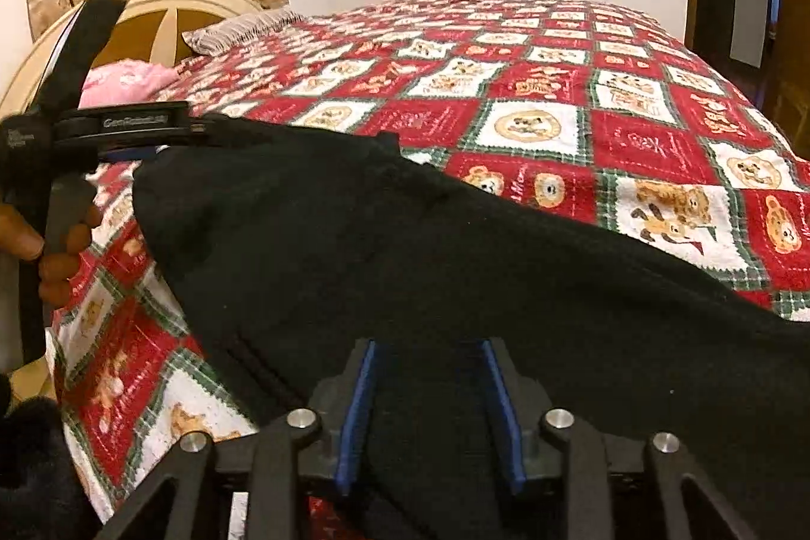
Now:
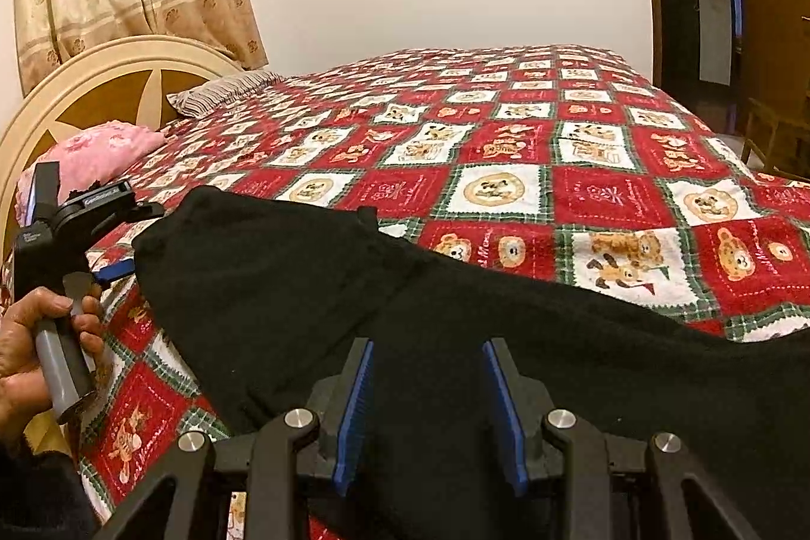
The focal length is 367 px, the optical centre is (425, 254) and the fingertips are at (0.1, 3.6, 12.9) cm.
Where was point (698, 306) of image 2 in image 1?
[748, 274]
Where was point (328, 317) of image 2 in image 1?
[336, 246]
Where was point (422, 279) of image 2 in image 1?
[446, 209]
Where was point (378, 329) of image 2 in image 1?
[391, 261]
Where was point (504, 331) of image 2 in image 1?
[539, 270]
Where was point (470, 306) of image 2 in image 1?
[500, 240]
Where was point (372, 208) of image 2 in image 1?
[394, 135]
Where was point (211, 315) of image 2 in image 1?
[208, 248]
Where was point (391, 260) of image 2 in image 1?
[412, 186]
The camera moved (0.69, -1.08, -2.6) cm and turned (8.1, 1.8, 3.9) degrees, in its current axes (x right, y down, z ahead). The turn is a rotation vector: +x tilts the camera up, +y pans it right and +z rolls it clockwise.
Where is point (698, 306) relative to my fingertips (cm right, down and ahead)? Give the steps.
Same point in image 1: (748, 274)
Lens distortion: too large to triangulate
Depth by eye ≈ 15.5 cm
Right of the camera ≈ 14.6 cm
Down from the camera ≈ 2.8 cm
Offset = (right, down, depth) − fingertips = (14.6, 2.8, 15.5) − (0.1, 3.6, 12.9) = (14.5, -0.8, 2.6) cm
Between the fingers? no
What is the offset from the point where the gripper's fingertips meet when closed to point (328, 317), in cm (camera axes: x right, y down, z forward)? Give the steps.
Same point in image 1: (336, 246)
Lens distortion: too large to triangulate
Depth by eye ≈ 19.0 cm
Right of the camera ≈ -5.2 cm
Down from the camera ≈ 3.4 cm
Offset = (right, down, depth) − fingertips = (-5.2, 3.4, 19.0) − (0.1, 3.6, 12.9) = (-5.3, -0.2, 6.1) cm
Between the fingers? no
